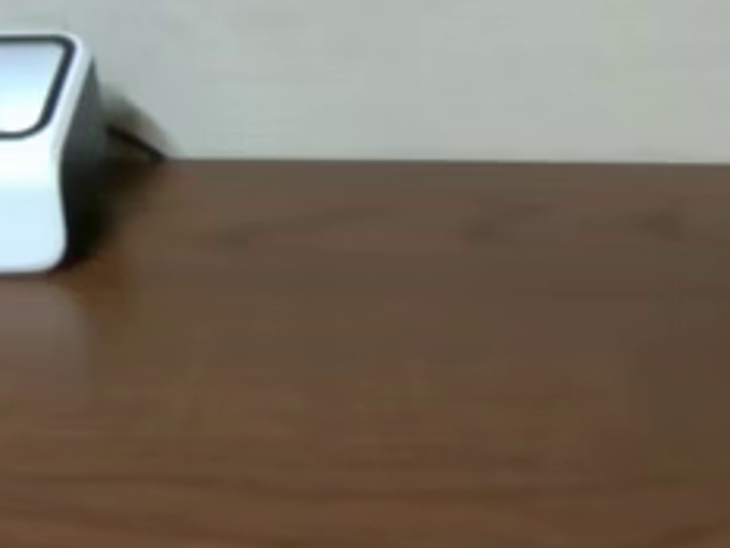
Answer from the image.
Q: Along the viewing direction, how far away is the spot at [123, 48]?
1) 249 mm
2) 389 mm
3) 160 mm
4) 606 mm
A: 4
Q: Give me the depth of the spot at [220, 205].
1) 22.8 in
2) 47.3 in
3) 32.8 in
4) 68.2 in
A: 1
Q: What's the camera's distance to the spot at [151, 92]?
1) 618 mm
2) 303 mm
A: 1
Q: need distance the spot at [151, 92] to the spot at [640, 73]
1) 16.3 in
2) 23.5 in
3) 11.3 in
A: 3
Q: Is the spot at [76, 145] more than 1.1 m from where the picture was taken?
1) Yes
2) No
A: 2
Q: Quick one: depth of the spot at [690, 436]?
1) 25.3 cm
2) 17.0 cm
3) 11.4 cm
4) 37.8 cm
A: 4
